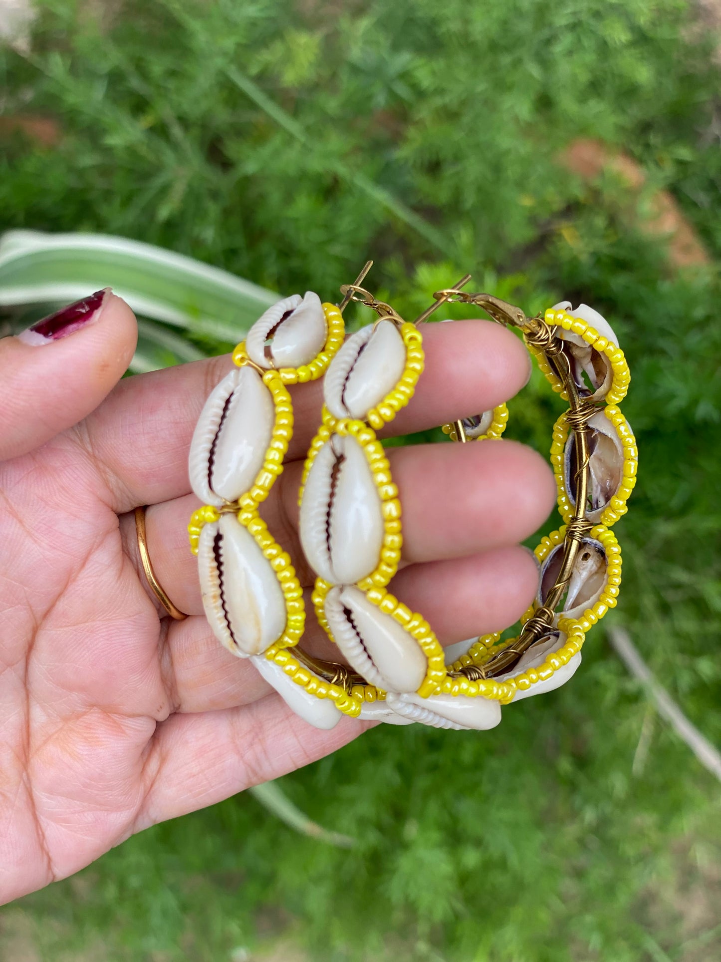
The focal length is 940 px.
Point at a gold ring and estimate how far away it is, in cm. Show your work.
Location: (150, 567)
Edges: (135, 508), (176, 620)
Apparent size = sqrt((176 - 135)^2 + (620 - 508)^2) = 119 px
Physical size ≈ 2.0 cm
Depth = focal length * physical size / apparent size = 940 * 2.0 / 119 = 15.8 cm
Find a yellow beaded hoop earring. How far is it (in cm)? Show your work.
Location: (248, 479)
Edges: (234, 652), (277, 303)
Apparent size = sqrt((277 - 234)^2 + (652 - 303)^2) = 352 px
Physical size ≈ 4.8 cm
Depth = focal length * physical size / apparent size = 940 * 4.8 / 352 = 12.8 cm
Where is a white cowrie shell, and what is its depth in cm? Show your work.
Location: (341, 513)
Edges: (339, 435), (344, 583)
Apparent size = sqrt((344 - 339)^2 + (583 - 435)^2) = 148 px
Physical size ≈ 1.9 cm
Depth = focal length * physical size / apparent size = 940 * 1.9 / 148 = 12.1 cm
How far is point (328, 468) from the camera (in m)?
0.124
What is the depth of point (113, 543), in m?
0.152
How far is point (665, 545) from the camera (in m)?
0.212
